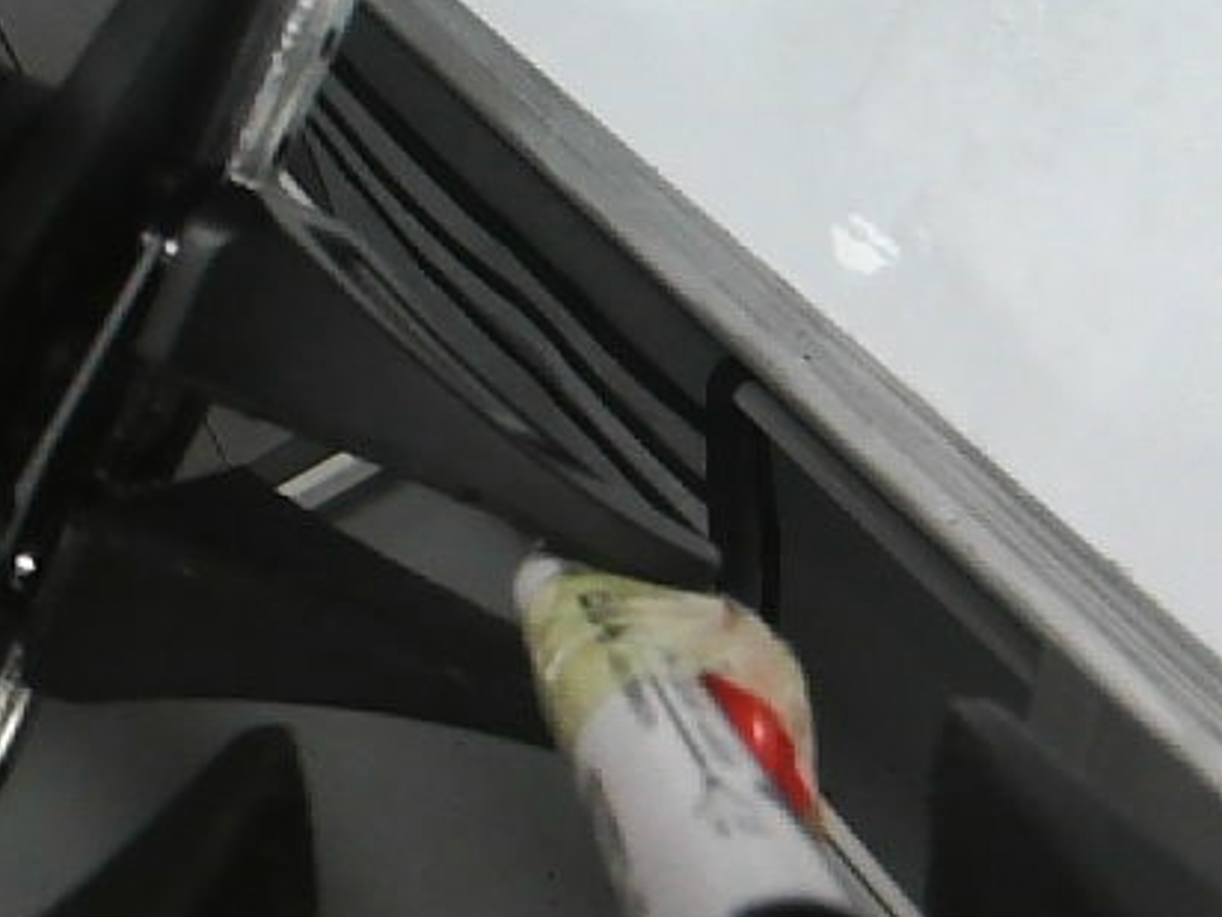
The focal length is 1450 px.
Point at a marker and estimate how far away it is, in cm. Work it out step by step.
Location: (674, 698)
Edges: (612, 878), (818, 810)
Apparent size = sqrt((818 - 612)^2 + (878 - 810)^2) = 217 px
Real size: about 1.8 cm
Depth = focal length * real size / apparent size = 1450 * 1.8 / 217 = 12.0 cm
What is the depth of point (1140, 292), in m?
0.281
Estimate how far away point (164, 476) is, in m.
0.178
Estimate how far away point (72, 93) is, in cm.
16.2
